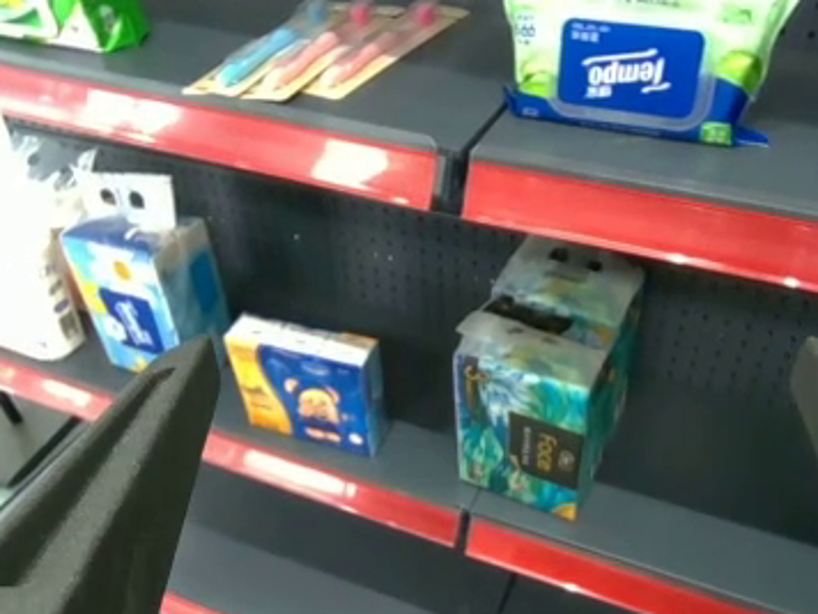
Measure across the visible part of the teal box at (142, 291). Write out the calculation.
Physical size ≈ 14.4 cm
Edges: (83, 296), (218, 285)
Apparent size = √((218 − 83)² + (296 − 285)²) = 135 px
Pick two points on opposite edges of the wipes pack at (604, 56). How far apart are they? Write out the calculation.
Physical size ≈ 16.4 cm
Edges: (515, 56), (768, 56)
Apparent size = 768 − 515 = 253 px
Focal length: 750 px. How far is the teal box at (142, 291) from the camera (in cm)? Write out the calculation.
Distance from the camera = focal length × physical size ÷ apparent size = 750 × 14.4 ÷ 135 = 80.0 cm
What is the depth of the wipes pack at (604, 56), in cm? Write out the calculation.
Distance from the camera = focal length × physical size ÷ apparent size = 750 × 16.4 ÷ 253 = 48.6 cm
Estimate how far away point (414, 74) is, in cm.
59.8
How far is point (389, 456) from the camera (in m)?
0.809
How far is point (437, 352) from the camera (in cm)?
91.9
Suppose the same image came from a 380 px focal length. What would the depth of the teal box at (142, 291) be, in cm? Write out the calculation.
Distance from the camera = focal length × physical size ÷ apparent size = 380 × 14.4 ÷ 135 = 40.5 cm
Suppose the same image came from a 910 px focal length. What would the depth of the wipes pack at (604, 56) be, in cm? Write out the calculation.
Distance from the camera = focal length × physical size ÷ apparent size = 910 × 16.4 ÷ 253 = 59.0 cm
